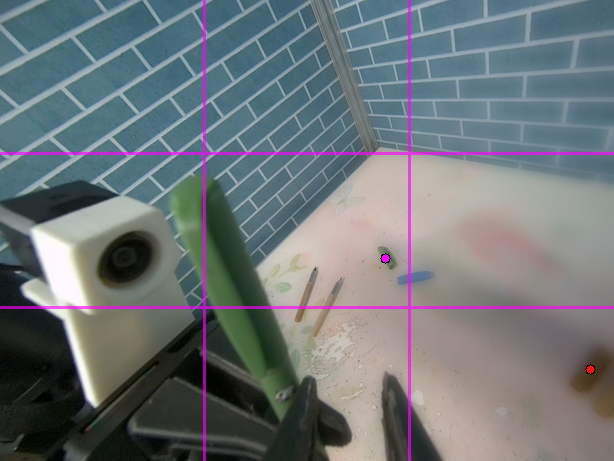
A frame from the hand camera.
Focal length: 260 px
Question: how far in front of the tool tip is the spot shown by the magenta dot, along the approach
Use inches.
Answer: 15.2

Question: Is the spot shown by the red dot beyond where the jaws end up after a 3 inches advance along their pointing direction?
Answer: yes

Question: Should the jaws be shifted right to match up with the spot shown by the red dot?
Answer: yes

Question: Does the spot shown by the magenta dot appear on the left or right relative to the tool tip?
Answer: right

